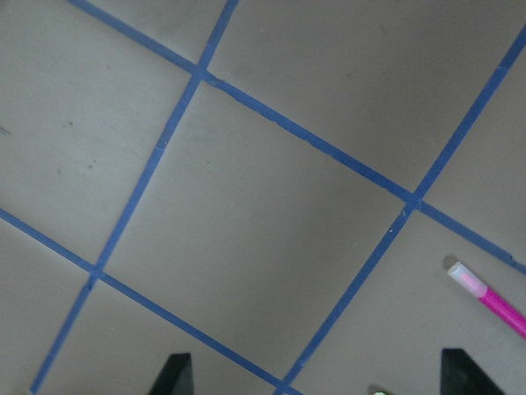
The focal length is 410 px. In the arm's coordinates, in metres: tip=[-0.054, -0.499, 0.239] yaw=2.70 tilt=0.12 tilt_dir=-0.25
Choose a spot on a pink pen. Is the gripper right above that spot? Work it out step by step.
Pink pen: at (459, 272)
Going straight down, the gripper lands at: (326, 236)
Gap right in the picture ~ 0.124 m
Gap up in the picture ~ -0.033 m
Picture right, in the arm's axes = (cos(yaw), sin(yaw)) = (cos(2.70), sin(2.70)) = (-0.904, 0.427)
Picture up, in the arm's axes = (-sin(yaw), cos(yaw)) = (-0.427, -0.904)
Move = gap right * picture right + gap up * picture up = 0.124 * (-0.904, 0.427) + (-0.033) * (-0.427, -0.904) = (-0.098, 0.083) m
New position = tip + move = (-0.054, -0.499) + (-0.098, 0.083) = (-0.152, -0.416) m
Length of the move = sqrt((-0.098)**2 + 0.083**2) = 0.128 m
Lined up (within 0.02 m)? 0.128 >= 0.02, so no
